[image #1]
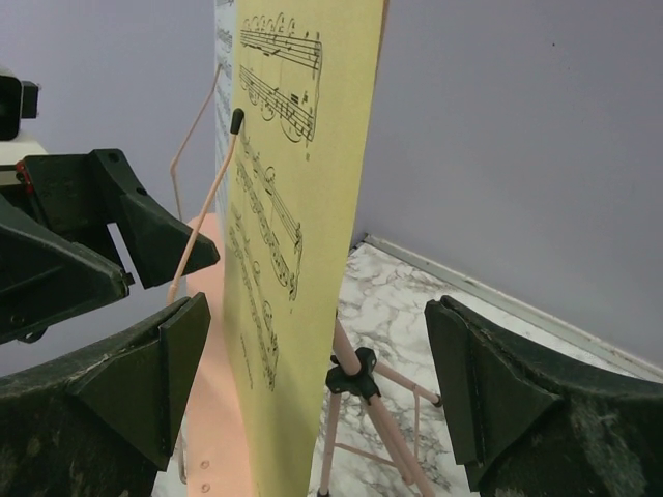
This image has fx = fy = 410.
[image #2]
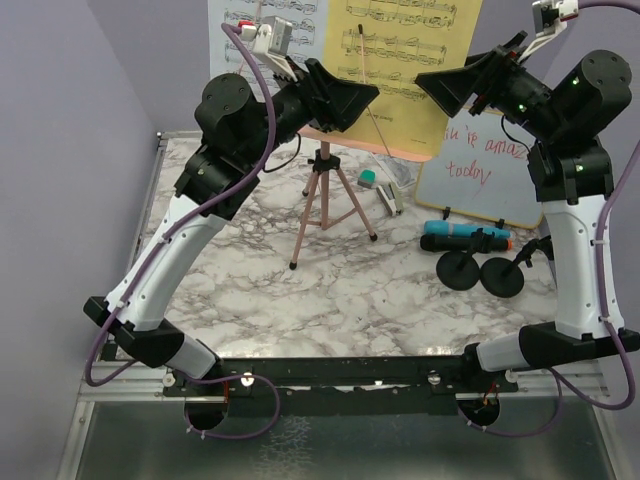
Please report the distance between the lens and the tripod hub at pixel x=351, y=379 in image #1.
41.9 centimetres.
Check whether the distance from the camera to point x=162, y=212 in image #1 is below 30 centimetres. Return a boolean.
True
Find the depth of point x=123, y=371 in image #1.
9.0 centimetres.
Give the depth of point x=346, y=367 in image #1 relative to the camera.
41.4 centimetres.
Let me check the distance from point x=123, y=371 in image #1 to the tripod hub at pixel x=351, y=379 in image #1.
35.2 centimetres.
